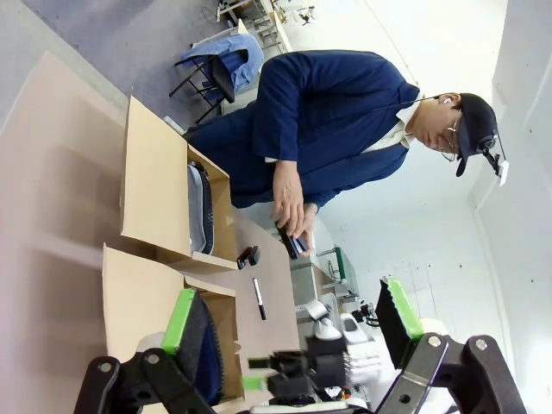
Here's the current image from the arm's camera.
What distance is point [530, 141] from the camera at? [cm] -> About 223.1cm.
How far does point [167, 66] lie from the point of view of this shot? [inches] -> Roughly 84.8in from the viewpoint.
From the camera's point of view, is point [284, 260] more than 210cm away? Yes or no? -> no
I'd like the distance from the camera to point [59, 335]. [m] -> It's 0.327m away.
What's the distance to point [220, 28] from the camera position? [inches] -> Depth: 133.6in.
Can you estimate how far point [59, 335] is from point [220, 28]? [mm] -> 3939mm
